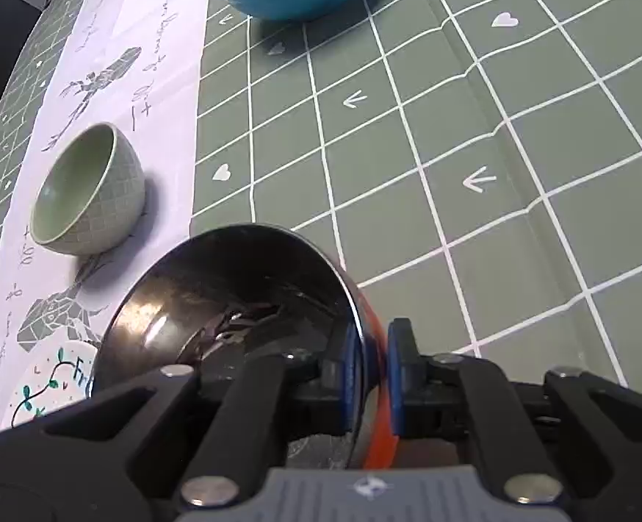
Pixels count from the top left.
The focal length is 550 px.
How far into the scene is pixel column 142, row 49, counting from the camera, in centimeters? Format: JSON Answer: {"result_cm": 52.6}
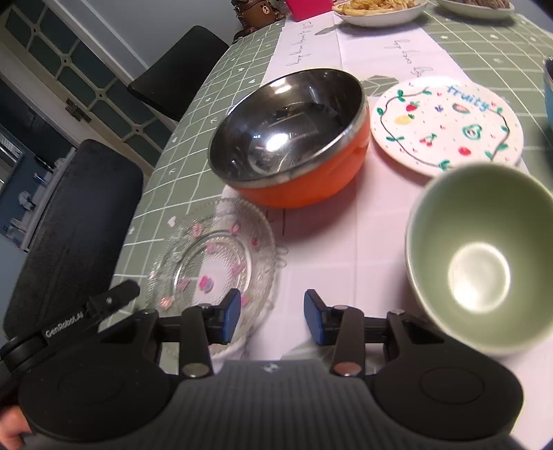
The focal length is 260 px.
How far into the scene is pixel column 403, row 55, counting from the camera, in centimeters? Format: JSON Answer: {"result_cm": 25.4}
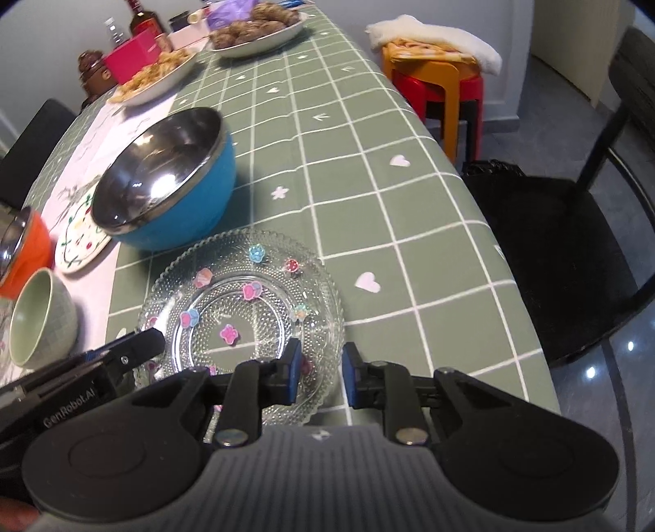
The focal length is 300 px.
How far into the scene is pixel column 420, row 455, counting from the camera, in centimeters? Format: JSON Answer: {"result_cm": 4.9}
